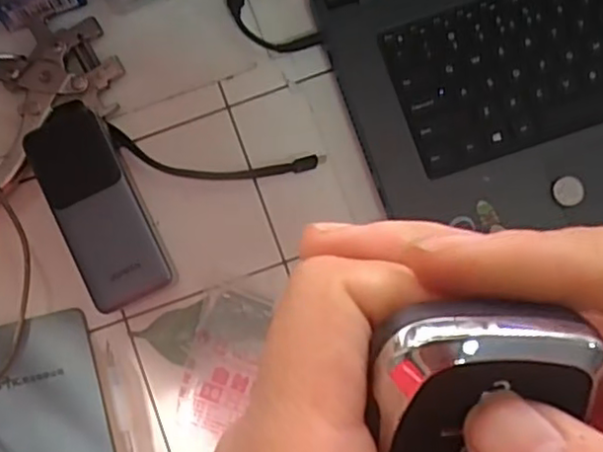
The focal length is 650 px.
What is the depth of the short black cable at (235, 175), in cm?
45.8
